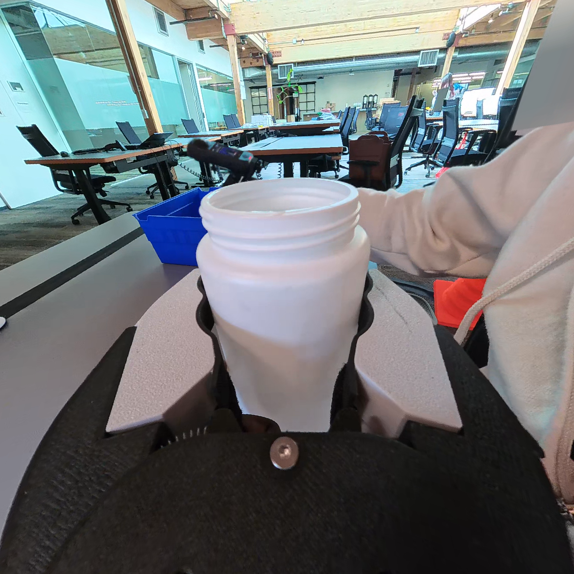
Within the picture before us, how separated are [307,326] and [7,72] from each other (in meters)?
6.279

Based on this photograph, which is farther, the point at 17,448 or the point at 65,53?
the point at 65,53

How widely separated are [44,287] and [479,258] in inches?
27.73

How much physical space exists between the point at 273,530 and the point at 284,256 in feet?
0.192

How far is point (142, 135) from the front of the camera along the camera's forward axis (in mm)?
4472

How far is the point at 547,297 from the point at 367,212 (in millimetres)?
249

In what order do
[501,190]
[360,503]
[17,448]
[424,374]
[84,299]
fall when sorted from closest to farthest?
[360,503] < [424,374] < [17,448] < [501,190] < [84,299]

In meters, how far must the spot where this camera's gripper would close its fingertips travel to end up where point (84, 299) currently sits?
0.418

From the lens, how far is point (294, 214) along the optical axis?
0.066m

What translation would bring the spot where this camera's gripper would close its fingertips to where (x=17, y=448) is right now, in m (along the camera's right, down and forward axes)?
(-0.236, 0.152, 0.068)

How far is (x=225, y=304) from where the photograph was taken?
8.6 cm

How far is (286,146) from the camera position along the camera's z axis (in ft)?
5.553

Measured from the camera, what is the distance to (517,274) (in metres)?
0.193

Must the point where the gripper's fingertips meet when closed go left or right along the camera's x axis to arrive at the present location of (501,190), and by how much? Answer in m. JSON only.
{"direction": "right", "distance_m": 0.238}

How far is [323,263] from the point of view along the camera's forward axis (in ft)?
0.245

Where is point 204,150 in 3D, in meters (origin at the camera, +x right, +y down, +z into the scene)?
(-0.144, -0.237, 0.419)

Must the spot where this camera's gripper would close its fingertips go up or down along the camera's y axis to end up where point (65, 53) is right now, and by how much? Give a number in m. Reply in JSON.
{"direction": "up", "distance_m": 3.703}

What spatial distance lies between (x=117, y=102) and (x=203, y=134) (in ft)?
7.297

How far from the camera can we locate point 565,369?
0.142 metres

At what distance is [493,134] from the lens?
8.959 feet

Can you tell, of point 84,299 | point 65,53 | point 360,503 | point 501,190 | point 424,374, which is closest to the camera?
point 360,503

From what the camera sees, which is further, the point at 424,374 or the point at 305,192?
the point at 305,192

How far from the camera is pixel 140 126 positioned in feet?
15.030

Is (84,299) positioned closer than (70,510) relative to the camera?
No

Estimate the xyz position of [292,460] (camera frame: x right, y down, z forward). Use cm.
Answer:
(0.1, 3.6, 5.1)

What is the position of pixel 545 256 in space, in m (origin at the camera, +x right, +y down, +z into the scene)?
(0.195, -0.023, 0.182)
